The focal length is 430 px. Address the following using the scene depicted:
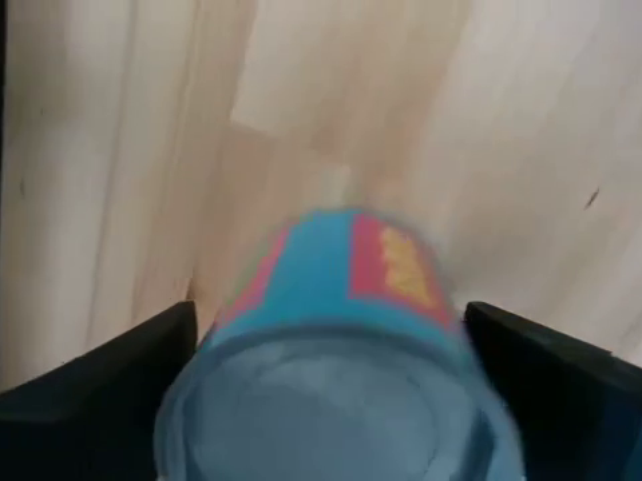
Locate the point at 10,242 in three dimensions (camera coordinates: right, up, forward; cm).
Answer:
(-10.0, -0.1, 13.4)

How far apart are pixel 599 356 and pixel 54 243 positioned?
14.5 cm

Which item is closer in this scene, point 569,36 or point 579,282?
point 569,36

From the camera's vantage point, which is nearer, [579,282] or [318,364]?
[318,364]

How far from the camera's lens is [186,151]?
116 mm

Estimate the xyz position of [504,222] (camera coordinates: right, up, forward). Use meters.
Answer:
(0.048, 0.005, 0.116)

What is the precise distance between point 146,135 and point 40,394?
7.6 cm

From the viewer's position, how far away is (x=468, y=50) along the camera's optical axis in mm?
101

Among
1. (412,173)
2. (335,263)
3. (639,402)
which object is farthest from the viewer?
(412,173)

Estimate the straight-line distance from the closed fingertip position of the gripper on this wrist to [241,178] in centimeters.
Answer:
4.5

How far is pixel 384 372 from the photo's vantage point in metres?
0.069

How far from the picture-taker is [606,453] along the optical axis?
0.068 metres

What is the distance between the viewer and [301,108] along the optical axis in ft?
0.358

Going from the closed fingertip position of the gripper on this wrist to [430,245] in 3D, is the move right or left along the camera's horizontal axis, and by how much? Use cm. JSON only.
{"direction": "right", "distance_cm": 2.5}

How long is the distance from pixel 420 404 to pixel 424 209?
0.192ft

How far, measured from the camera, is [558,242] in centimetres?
11.6

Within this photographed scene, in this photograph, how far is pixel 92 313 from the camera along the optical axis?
14.2 centimetres

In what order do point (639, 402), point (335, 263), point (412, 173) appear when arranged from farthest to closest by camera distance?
point (412, 173)
point (335, 263)
point (639, 402)

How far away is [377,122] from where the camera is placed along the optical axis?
0.358 ft

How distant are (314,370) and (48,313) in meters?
0.119

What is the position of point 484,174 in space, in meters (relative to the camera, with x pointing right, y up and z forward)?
(0.041, 0.017, 0.111)

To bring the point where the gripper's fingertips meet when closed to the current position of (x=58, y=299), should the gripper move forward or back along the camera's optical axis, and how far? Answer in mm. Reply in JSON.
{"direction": "forward", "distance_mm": 32}

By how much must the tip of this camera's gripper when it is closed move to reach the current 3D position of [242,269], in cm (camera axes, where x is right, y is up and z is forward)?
(-2.8, 1.1, 1.8)

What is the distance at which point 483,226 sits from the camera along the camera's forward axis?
0.383 ft
